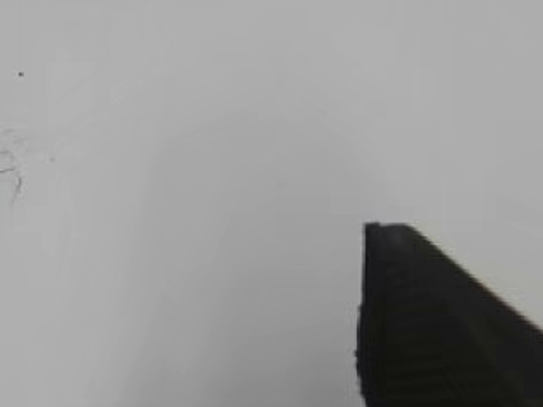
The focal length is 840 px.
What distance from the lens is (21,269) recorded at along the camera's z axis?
1.236 ft

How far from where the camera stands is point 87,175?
0.404 meters

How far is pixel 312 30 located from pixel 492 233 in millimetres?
143

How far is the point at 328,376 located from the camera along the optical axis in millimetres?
369

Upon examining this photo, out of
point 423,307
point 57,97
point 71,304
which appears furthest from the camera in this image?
point 57,97

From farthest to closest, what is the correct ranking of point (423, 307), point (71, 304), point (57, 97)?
1. point (57, 97)
2. point (71, 304)
3. point (423, 307)

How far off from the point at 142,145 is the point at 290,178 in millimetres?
75

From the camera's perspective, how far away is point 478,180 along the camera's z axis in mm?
426

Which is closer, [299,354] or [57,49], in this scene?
[299,354]

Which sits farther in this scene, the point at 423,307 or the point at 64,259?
the point at 64,259

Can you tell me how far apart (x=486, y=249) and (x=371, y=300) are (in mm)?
302

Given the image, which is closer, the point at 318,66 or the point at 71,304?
the point at 71,304

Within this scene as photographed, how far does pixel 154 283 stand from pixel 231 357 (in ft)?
0.155

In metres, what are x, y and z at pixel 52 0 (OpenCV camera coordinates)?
(-0.122, -0.113, 0.457)

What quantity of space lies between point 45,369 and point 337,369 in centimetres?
12.2

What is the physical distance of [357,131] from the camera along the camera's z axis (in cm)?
43.3

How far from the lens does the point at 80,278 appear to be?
37.8cm

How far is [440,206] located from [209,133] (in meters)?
0.116

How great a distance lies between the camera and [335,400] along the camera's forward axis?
1.197ft

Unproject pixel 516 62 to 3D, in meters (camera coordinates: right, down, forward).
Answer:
(0.129, -0.075, 0.465)

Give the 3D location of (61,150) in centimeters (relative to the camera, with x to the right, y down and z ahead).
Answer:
(-10.4, -2.5, 41.0)

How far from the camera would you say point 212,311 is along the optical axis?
378 millimetres

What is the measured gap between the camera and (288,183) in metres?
0.414
